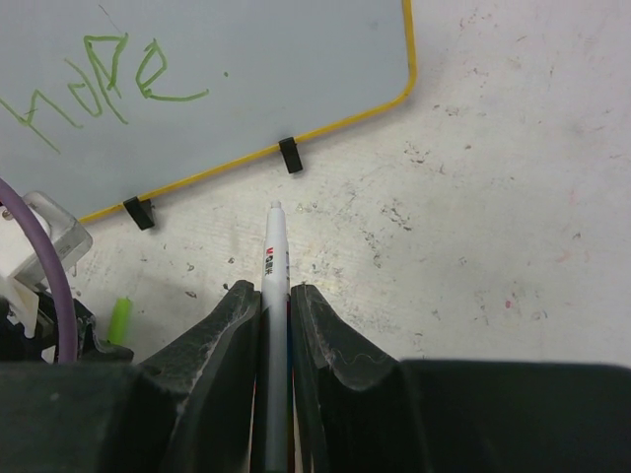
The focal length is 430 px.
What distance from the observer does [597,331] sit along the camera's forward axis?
1.048ft

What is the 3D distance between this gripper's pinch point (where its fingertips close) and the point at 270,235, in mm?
32

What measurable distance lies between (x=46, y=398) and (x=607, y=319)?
373 mm

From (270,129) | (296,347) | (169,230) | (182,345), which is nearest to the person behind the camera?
(182,345)

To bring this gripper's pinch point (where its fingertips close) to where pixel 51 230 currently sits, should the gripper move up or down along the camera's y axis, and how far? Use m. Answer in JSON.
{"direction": "up", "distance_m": 0.021}

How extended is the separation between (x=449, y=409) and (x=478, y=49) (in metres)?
0.420

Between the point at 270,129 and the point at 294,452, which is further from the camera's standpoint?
the point at 270,129

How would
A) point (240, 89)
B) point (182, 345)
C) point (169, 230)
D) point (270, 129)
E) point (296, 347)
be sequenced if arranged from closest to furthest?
point (182, 345) → point (296, 347) → point (240, 89) → point (270, 129) → point (169, 230)

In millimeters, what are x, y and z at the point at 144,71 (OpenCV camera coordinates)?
(-120, -116, 290)

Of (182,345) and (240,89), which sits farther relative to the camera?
(240,89)

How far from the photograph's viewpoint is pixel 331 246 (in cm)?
35.7

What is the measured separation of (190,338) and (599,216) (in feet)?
1.151

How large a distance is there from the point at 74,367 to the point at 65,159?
35.0 cm

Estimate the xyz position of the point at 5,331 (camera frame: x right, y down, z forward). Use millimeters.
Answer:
(-183, 56, 237)

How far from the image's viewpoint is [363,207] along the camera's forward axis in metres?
0.363

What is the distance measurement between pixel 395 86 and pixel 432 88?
0.054 meters

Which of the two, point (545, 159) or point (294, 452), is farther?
point (545, 159)

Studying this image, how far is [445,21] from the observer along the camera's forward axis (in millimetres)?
399

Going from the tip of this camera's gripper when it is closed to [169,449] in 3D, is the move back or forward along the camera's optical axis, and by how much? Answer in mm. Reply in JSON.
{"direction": "back", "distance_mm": 107}

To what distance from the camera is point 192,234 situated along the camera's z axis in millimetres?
376

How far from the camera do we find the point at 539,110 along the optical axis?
36.6 centimetres

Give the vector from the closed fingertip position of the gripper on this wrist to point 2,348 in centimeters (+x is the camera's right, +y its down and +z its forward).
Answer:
(-17.0, 4.8, 8.8)

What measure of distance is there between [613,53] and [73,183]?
0.462 meters

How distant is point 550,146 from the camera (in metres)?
0.358

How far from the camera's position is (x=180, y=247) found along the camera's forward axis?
37.4 cm

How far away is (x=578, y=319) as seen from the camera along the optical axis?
0.323 m

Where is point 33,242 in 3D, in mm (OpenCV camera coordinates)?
(-124, 3, 178)
